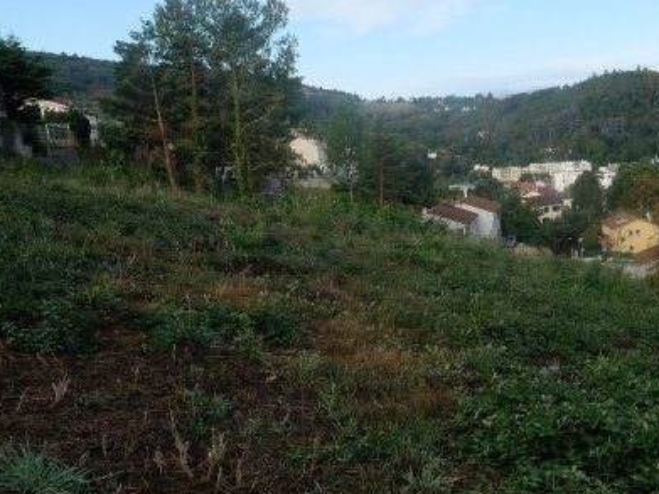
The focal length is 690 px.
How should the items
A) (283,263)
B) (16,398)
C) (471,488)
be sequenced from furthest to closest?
(283,263) → (16,398) → (471,488)

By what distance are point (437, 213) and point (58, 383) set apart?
41050 millimetres

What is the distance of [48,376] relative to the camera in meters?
4.71

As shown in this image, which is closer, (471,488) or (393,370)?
(471,488)

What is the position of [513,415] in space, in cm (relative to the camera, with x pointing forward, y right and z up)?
(432, 121, -111)

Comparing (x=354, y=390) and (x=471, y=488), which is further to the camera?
(x=354, y=390)

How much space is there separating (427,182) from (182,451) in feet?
152

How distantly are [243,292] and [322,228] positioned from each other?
584cm

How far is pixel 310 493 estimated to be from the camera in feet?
11.2

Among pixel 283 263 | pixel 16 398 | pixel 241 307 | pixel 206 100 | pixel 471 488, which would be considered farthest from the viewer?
pixel 206 100

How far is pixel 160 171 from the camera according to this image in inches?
1016

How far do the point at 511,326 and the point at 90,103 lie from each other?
5188 centimetres

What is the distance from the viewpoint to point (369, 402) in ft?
15.0

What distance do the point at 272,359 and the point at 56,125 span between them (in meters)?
25.5

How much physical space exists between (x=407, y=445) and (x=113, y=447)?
1.47 meters

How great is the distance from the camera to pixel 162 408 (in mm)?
4340

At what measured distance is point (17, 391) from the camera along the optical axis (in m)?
4.49

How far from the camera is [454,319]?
6907 mm

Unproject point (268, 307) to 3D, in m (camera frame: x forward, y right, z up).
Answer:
(6.42, -0.44, -0.55)

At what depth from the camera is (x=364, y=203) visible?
18591 mm

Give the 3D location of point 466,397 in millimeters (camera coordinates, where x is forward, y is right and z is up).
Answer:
(4703, 972, -1053)

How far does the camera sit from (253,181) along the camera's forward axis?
76.8ft
